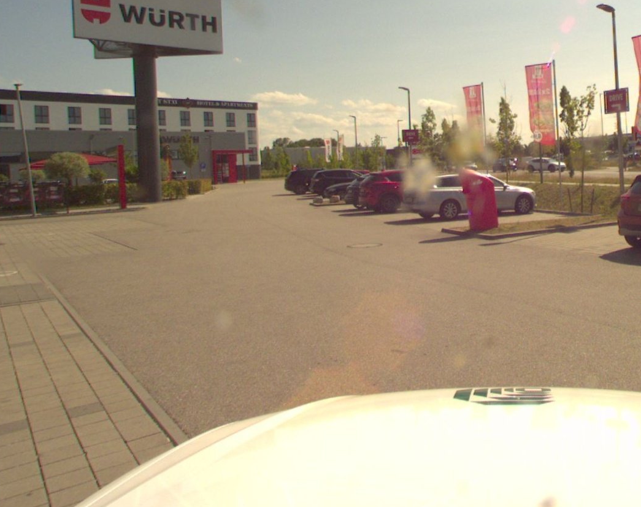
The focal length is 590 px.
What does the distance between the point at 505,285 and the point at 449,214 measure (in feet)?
35.5

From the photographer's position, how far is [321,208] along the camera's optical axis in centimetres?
2857

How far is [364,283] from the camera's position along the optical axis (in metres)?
8.63

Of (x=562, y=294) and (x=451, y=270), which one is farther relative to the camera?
(x=451, y=270)

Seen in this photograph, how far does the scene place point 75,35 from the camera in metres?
36.0

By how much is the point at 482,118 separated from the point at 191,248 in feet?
77.2

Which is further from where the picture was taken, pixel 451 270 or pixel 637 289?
pixel 451 270

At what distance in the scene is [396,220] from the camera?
1970 centimetres

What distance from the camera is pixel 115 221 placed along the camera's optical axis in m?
27.6

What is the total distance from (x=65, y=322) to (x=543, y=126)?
23796mm

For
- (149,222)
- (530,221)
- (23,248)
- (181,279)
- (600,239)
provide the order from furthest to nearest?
1. (149,222)
2. (23,248)
3. (530,221)
4. (600,239)
5. (181,279)

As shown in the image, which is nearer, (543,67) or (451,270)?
(451,270)

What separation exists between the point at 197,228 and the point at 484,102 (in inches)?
766

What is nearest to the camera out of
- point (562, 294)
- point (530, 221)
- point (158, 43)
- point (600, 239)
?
point (562, 294)

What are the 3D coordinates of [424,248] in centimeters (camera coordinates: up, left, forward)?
(7, -215, 1220)

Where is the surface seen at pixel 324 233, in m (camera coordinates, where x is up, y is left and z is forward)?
(0.54, -0.22, 16.83)

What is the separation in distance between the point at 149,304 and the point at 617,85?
506 inches

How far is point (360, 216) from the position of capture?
73.7 feet

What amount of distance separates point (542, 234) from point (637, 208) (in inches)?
147

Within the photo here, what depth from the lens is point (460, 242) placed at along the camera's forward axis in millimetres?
12591

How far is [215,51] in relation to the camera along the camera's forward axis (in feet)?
130

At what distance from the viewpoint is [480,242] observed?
1250 cm

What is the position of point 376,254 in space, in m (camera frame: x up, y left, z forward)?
(-0.03, -1.13, 11.71)
